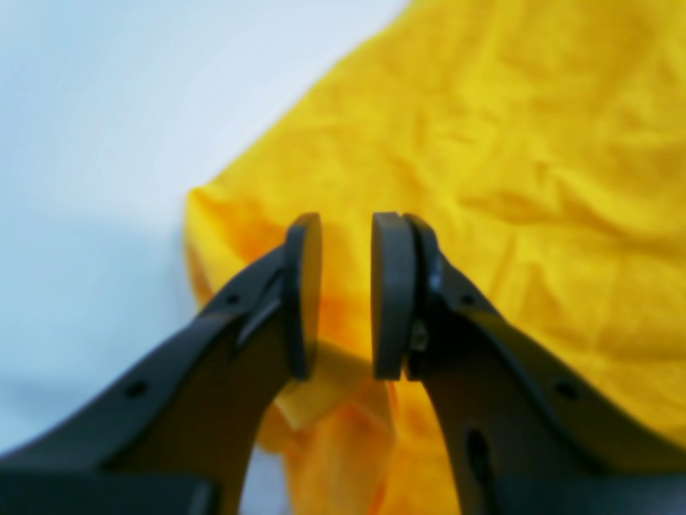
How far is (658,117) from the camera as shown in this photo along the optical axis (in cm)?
13.6

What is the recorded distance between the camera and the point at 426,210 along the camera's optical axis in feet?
0.476

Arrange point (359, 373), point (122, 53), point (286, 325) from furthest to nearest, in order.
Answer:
point (122, 53), point (359, 373), point (286, 325)

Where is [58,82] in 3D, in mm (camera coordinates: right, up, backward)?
(-128, 79, -179)

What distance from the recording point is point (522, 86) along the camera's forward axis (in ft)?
0.472

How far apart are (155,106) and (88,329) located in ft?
0.333

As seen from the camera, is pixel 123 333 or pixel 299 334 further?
pixel 123 333

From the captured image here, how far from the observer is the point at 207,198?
160 millimetres

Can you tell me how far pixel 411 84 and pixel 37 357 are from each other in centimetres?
20.4

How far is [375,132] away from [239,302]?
0.310 feet

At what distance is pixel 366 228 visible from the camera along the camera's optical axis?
0.150 metres

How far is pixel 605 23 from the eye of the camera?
0.138 meters

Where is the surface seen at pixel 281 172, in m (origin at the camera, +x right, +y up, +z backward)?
(-0.024, 0.033, -0.155)

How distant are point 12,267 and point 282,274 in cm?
16.9

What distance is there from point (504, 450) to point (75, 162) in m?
0.199

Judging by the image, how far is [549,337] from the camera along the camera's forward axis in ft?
0.445

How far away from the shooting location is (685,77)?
0.134 m

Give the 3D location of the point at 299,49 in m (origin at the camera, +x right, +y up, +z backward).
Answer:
(-0.017, 0.080, -0.152)

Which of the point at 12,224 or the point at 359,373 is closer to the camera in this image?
the point at 359,373

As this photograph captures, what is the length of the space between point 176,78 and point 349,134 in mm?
77

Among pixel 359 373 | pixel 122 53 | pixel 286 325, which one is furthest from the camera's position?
pixel 122 53

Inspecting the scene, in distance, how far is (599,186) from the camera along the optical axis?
0.450 ft

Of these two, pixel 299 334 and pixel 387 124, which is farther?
pixel 387 124
